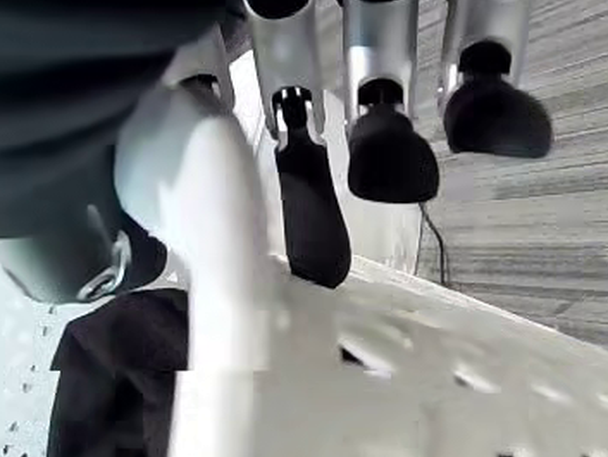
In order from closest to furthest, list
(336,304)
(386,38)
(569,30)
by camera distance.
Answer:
1. (336,304)
2. (386,38)
3. (569,30)

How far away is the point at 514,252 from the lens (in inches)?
35.49

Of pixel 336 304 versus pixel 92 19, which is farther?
pixel 336 304

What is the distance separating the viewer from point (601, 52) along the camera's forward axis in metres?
0.833

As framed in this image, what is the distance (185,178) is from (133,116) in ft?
0.039

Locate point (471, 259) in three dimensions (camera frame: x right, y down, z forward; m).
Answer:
(0.292, 0.053, 0.971)

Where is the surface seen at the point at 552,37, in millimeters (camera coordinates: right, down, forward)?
(411, -318, 906)

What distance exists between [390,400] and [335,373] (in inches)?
0.42

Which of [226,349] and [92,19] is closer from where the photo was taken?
[92,19]

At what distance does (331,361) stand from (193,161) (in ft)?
0.125

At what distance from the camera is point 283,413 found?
7.7cm

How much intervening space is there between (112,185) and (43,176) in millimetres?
12

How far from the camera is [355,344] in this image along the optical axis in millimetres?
93

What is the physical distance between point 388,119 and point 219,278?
0.077 meters

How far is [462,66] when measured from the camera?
127 mm

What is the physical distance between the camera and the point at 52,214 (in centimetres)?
8.0

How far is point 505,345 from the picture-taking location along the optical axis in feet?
0.376

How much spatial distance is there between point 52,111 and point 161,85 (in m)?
0.019

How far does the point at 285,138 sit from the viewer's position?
0.457 ft

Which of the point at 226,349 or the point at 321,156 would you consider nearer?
the point at 226,349

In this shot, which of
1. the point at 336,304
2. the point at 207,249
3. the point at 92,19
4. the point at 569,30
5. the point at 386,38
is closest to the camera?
the point at 92,19

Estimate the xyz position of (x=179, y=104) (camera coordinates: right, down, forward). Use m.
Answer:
(-0.018, -0.018, 0.077)

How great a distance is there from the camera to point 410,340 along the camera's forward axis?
0.329 feet
